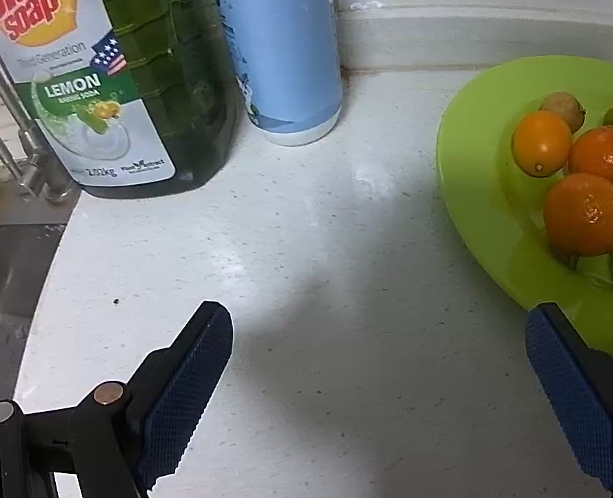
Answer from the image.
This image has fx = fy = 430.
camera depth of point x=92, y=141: 20.2 centimeters.
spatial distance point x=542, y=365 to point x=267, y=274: 13.7 centimeters.
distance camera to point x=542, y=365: 9.6 centimeters.
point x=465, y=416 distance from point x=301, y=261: 10.5 centimeters.
